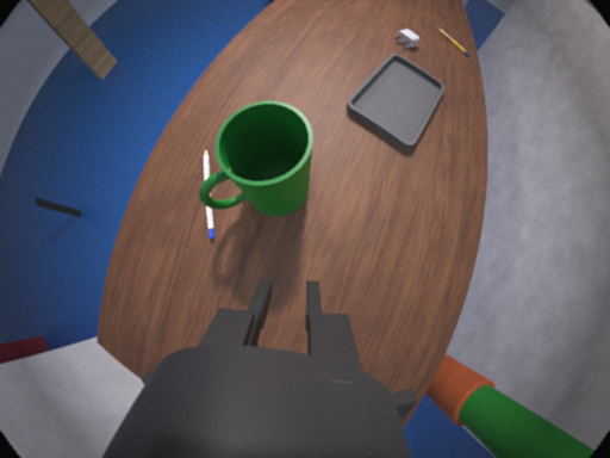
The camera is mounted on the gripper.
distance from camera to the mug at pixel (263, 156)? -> 25.2 cm from the camera.
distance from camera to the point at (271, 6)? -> 32.8 cm from the camera.
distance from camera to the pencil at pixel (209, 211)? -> 25.6 cm from the camera.
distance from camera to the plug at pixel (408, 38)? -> 29.1 cm from the camera.
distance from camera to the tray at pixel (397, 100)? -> 28.5 cm from the camera.
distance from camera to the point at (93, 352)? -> 20.6 cm from the camera.
